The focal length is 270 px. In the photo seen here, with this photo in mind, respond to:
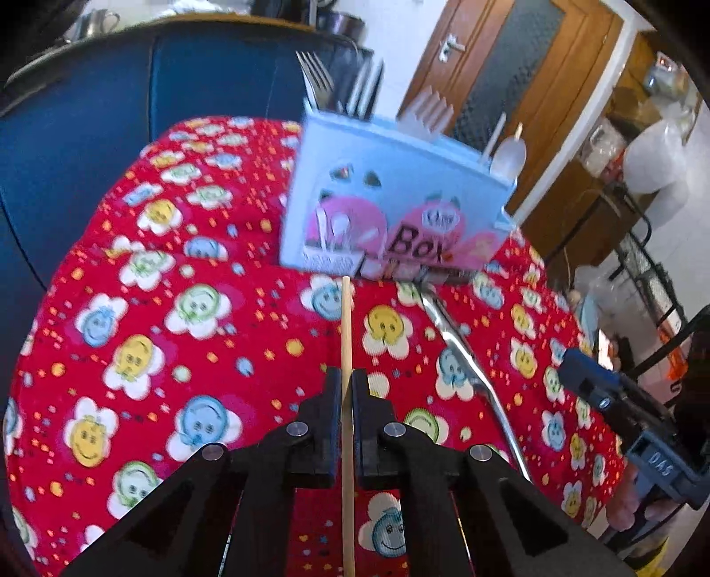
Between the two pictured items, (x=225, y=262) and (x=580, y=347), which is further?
(x=580, y=347)

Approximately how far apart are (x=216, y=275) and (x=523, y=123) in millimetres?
1583

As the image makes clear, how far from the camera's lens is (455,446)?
143 millimetres

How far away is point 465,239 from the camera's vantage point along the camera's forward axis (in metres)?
0.195

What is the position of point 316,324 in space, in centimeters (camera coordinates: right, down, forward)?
(-2.0, 1.3, 16.8)

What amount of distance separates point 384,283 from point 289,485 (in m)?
0.167

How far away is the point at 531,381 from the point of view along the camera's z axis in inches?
7.58

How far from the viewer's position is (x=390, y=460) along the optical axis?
0.233 feet

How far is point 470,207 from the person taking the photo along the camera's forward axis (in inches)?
6.66

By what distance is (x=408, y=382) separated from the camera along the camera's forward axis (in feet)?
0.532

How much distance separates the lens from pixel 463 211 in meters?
0.171

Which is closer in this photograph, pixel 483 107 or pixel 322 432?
pixel 322 432

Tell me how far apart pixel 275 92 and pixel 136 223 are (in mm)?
858

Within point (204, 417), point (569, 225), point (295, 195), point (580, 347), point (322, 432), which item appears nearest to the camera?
point (322, 432)

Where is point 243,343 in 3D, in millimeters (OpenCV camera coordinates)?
(-60, 22, 147)

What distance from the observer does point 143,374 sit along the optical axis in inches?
4.56

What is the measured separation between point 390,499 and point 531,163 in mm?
1636
